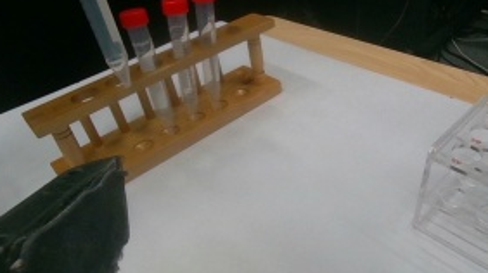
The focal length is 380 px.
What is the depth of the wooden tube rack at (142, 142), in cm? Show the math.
Actual span ≈ 21.5 cm
Edge pixels: (61, 152), (261, 66)
Span in the image = √((261 − 61)² + (152 − 66)²) = 218 px
Distance from the camera = focal length × actual span / span in the image = 380 × 21.5 / 218 = 37.5 cm
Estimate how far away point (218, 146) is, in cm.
36.8
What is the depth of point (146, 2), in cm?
120.6
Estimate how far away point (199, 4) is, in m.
0.333
